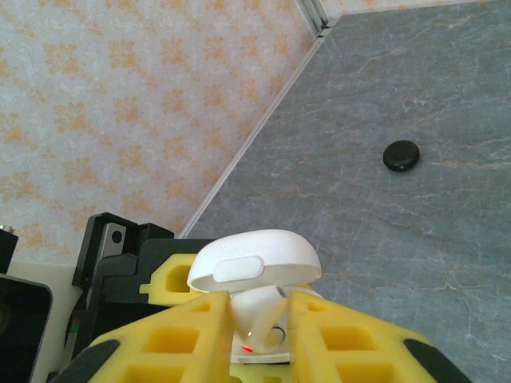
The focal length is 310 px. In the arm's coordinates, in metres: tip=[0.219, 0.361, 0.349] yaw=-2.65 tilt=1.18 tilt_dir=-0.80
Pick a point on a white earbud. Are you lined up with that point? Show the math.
White earbud: pixel (259, 307)
Going straight down, the gripper lands at: (259, 306)
Offset right in the image ≈ 0.001 m
Offset up in the image ≈ -0.002 m
Image right, in the arm's axes = (cos(yaw), sin(yaw)) = (cos(-2.65), sin(-2.65)) = (-0.882, -0.472)
Image up, in the arm's axes = (-sin(yaw), cos(yaw)) = (0.472, -0.882)
Move = offset right × image right + offset up × image up = 0.001 × (-0.882, -0.472) + (-0.002) × (0.472, -0.882) = (-0.002, 0.001) m
Goal = tip + move = (0.219, 0.361) + (-0.002, 0.001) = (0.217, 0.362) m
Distance to move = √((-0.002)² + 0.001²) = 0.002 m
Lined up (within 0.02 m)? 0.002 < 0.02, so yes
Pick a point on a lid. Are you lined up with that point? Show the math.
Lid: pixel (255, 259)
Going straight down, the gripper lands at: (259, 306)
Offset right in the image ≈ 0.003 m
Offset up in the image ≈ 0.011 m
Image right, in the arm's axes = (cos(yaw), sin(yaw)) = (cos(-2.65), sin(-2.65)) = (-0.882, -0.472)
Image up, in the arm's axes = (-sin(yaw), cos(yaw)) = (0.472, -0.882)
Move = offset right × image right + offset up × image up = 0.003 × (-0.882, -0.472) + 0.011 × (0.472, -0.882) = (0.003, -0.011) m
Goal = tip + move = (0.219, 0.361) + (0.003, -0.011) = (0.222, 0.350) m
Distance to move = √(0.003² + (-0.011)²) = 0.011 m
Lined up (within 0.02 m)? 0.011 < 0.02, so yes
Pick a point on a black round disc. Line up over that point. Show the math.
Black round disc: pixel (401, 155)
Going straight down, the gripper lands at: (259, 306)
Offset right in the image ≈ 0.040 m
Offset up in the image ≈ 0.277 m
Image right, in the arm's axes = (cos(yaw), sin(yaw)) = (cos(-2.65), sin(-2.65)) = (-0.882, -0.472)
Image up, in the arm's axes = (-sin(yaw), cos(yaw)) = (0.472, -0.882)
Move = offset right × image right + offset up × image up = 0.040 × (-0.882, -0.472) + 0.277 × (0.472, -0.882) = (0.095, -0.263) m
Goal = tip + move = (0.219, 0.361) + (0.095, -0.263) = (0.314, 0.098) m
Distance to move = √(0.095² + (-0.263)²) = 0.280 m
Lined up before the move (within 0.02 m)? 0.280 ≥ 0.02, so no
